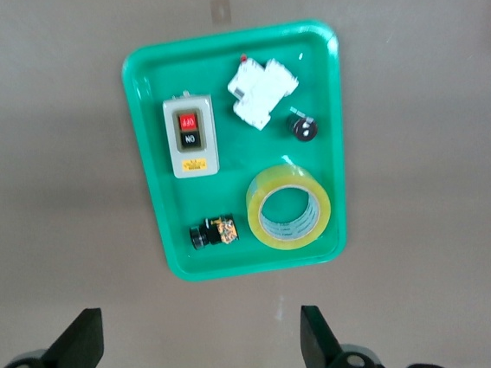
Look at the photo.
### Left or right: which way does the green tray at column 199, row 66 travel to reach the tape in this shot?
Right.

### Vertically in the frame, which direction is the tape from the green tray at column 199, row 66: down or up?
Down.

